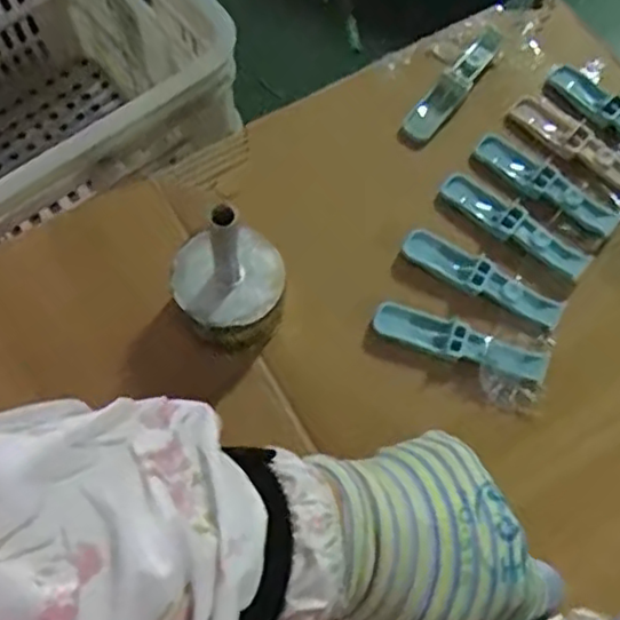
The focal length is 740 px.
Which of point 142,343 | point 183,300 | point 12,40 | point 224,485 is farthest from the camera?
point 12,40

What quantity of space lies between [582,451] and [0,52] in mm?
761

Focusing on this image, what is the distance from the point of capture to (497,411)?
1.384 feet

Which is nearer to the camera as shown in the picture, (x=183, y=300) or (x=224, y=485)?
(x=224, y=485)

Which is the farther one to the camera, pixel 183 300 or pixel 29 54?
pixel 29 54

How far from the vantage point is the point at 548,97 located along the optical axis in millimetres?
488

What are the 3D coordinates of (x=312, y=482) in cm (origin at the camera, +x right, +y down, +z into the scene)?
(0.1, 7.2, 31.1)

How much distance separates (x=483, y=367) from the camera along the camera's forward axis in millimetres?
426

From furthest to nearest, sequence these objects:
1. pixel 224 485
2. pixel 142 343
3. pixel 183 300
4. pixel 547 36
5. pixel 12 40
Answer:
pixel 12 40, pixel 547 36, pixel 142 343, pixel 183 300, pixel 224 485

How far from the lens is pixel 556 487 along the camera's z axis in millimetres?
405

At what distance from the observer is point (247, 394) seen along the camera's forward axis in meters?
0.42

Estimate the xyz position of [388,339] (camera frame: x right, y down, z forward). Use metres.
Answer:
(0.046, 0.017, 0.435)

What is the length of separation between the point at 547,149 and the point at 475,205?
0.206ft

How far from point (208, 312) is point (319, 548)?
0.516 ft

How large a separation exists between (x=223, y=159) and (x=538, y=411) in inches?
9.87

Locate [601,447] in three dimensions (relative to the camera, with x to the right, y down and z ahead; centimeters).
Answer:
(16.2, 7.7, 41.2)

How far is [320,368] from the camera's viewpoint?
433 millimetres

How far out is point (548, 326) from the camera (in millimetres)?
434

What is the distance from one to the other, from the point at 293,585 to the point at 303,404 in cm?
15.0

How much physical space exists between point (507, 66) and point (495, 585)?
344 millimetres

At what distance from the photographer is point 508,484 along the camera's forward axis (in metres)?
0.41

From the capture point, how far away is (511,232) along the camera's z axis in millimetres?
452

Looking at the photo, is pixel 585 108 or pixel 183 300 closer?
pixel 183 300
